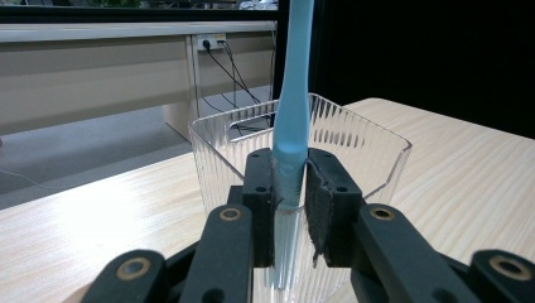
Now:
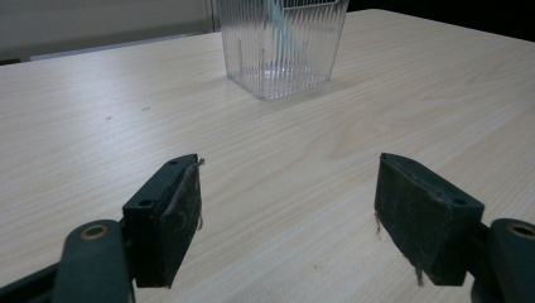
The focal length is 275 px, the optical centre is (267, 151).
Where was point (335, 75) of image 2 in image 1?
hidden
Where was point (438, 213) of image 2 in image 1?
on the gripper
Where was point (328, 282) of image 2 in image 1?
out of view
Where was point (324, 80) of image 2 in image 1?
hidden
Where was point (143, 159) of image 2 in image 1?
out of view
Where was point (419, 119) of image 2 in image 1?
out of view
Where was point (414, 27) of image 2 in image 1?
[427, 123]
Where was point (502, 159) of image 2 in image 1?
out of view
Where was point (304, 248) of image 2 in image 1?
out of view
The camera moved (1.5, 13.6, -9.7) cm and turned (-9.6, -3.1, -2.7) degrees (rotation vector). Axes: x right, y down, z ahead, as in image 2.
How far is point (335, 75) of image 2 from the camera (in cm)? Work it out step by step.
Match in image 1: hidden, so can't triangulate
Estimated depth: about 33.6 cm
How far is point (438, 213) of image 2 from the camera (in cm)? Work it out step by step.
Match in image 1: it moves with the camera, so can't triangulate
Estimated depth: about 6.8 cm
